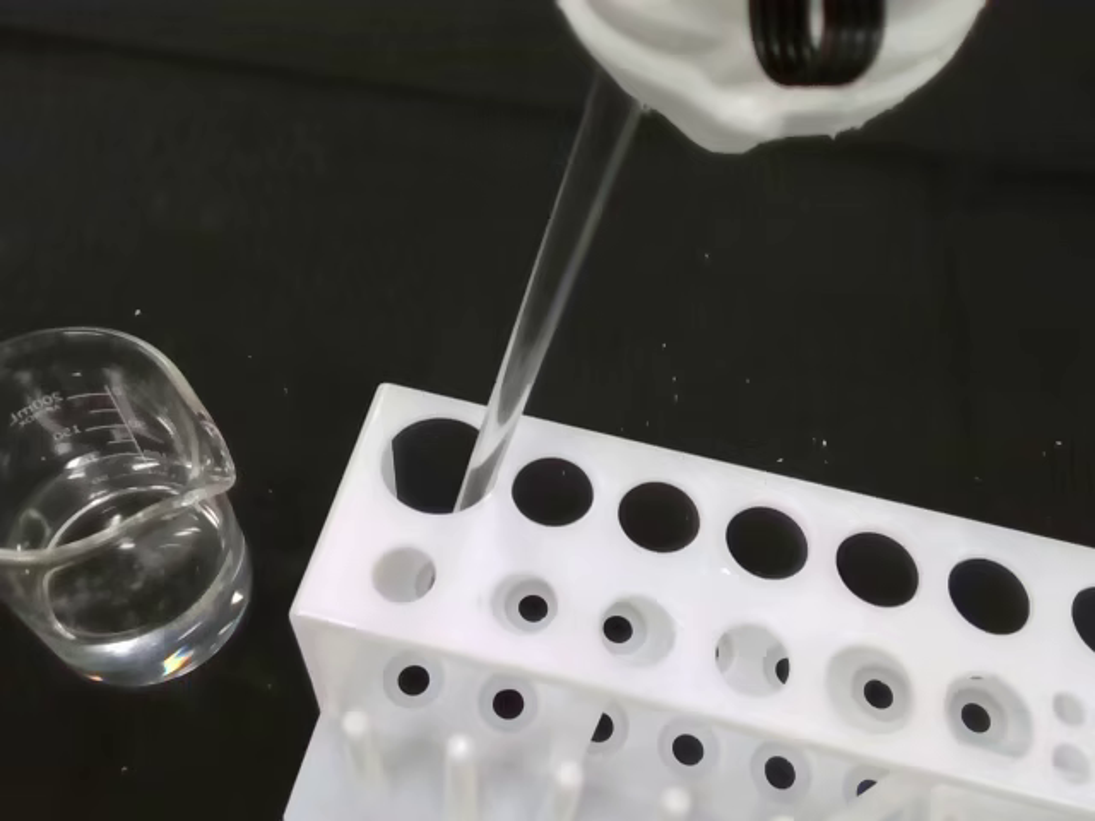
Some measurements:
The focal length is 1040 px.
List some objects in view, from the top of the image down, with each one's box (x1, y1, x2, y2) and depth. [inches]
- clear glass beaker: [0, 328, 252, 686]; 9.9 in
- white test tube rack: [286, 387, 1095, 821]; 10.7 in

